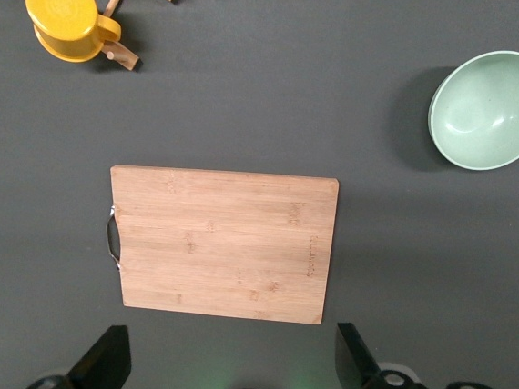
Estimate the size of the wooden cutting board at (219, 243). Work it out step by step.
True size ~ 32.3 cm
Endpoints: (120, 237), (330, 251)
Size in pixels = sqrt((330 - 120)**2 + (251 - 237)**2) = 210 px
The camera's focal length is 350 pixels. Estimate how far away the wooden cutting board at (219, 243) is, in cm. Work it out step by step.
Depth = focal length * true size / size in pixels = 350 * 32.3 / 210 = 53.8 cm
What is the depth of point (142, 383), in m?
0.648
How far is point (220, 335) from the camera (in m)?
0.599
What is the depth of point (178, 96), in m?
0.483
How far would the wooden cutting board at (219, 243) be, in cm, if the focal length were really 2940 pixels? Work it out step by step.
Depth = focal length * true size / size in pixels = 2940 * 32.3 / 210 = 452.2 cm
